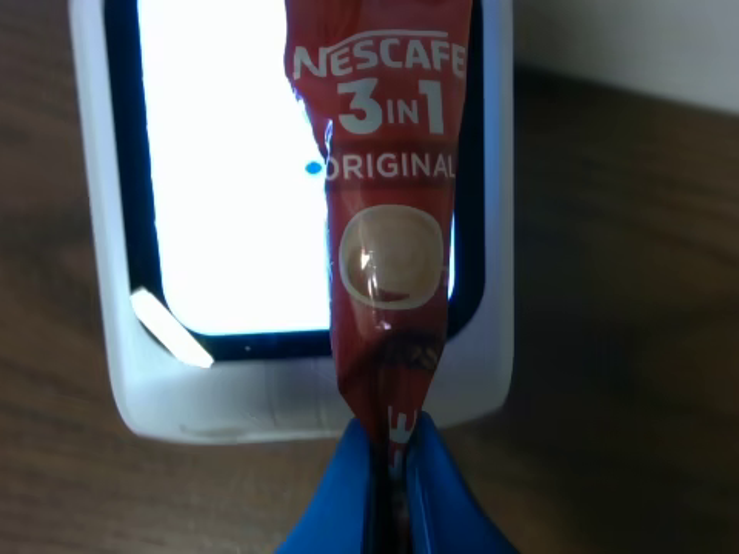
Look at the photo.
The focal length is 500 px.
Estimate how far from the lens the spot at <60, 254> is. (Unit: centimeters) 17.1 centimeters.
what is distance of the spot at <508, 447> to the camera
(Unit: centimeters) 16.7 centimeters.
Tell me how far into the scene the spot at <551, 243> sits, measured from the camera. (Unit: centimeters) 18.2 centimeters.
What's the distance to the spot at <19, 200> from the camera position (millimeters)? 174 millimeters.
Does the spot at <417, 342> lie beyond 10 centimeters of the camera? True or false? False.
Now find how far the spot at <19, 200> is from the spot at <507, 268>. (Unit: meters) 0.166 meters.
